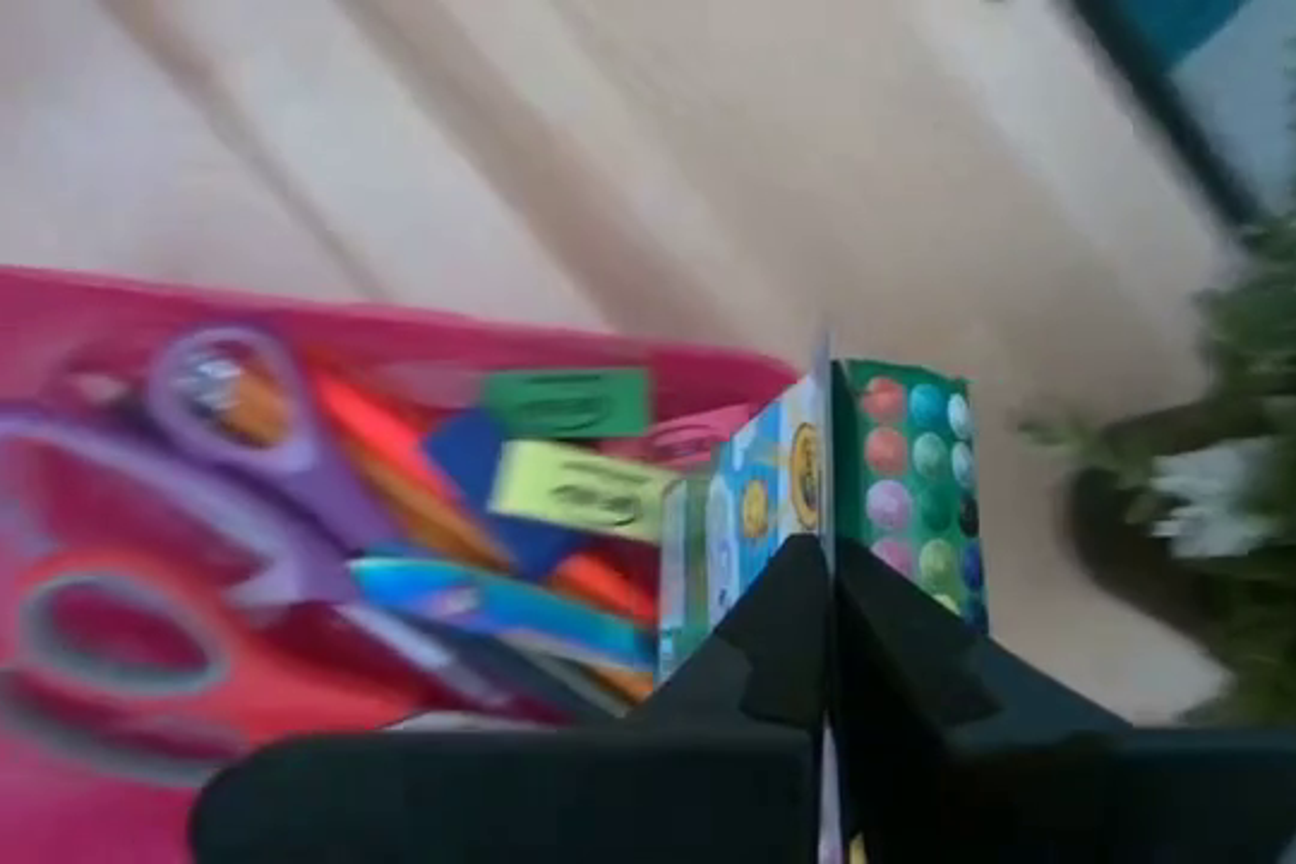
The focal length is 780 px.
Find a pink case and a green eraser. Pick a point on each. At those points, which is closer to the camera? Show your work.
Pink case: pixel (63, 320), depth ≈ 18.4 cm
Green eraser: pixel (553, 404), depth ≈ 21.6 cm
Depths: 18.4 < 21.6
Answer: pink case
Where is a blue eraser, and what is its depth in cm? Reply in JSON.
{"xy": [464, 445], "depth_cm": 20.8}
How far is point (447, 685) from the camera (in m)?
0.211
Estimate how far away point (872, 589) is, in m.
0.087
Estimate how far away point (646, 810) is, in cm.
3.6
